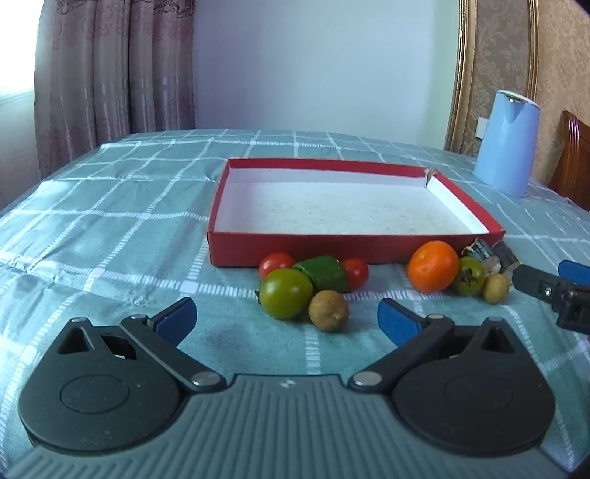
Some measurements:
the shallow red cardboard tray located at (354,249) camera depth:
8.7 inches
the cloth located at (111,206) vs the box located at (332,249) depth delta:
3.1 inches
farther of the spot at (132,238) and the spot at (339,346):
The spot at (132,238)
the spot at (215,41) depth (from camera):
41.7 inches
